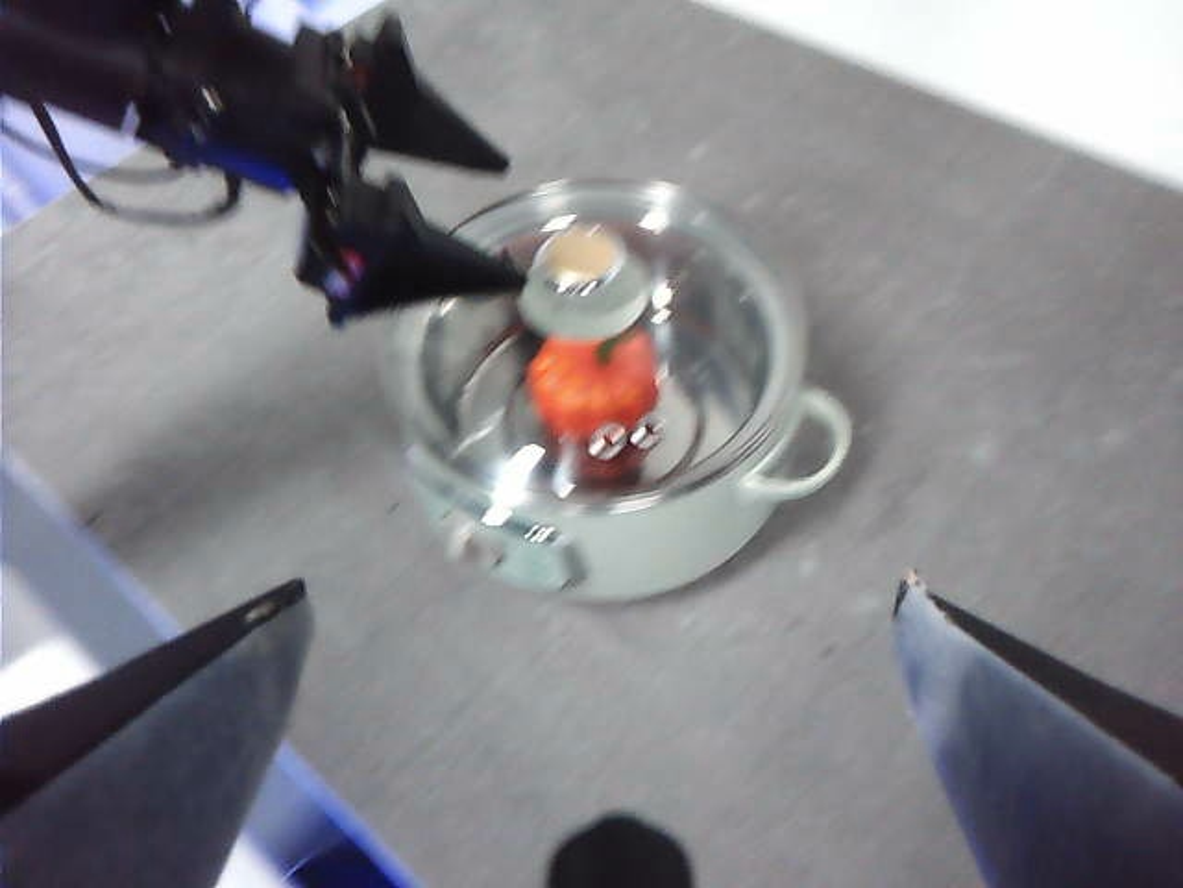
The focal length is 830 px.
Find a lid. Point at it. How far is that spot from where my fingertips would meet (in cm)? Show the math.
Where the fingertips would meet: pixel (605, 602), depth ≈ 13.4 cm
Lid: pixel (642, 361), depth ≈ 49.7 cm
Ahead = object depth − fingertip depth = 49.7 − 13.4 = 36.3 cm
Right of the fingertips ≈ 2.2 cm
Down from the fingertips ≈ -7.3 cm
Total distance = √(ahead² + right² + down²) = √(36.3² + 2.2² + (-7.3)²) = 37.1 cm
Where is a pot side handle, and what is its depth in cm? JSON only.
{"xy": [823, 407], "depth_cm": 45.7}
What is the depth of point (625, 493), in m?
0.420
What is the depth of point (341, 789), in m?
0.476
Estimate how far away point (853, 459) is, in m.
0.573
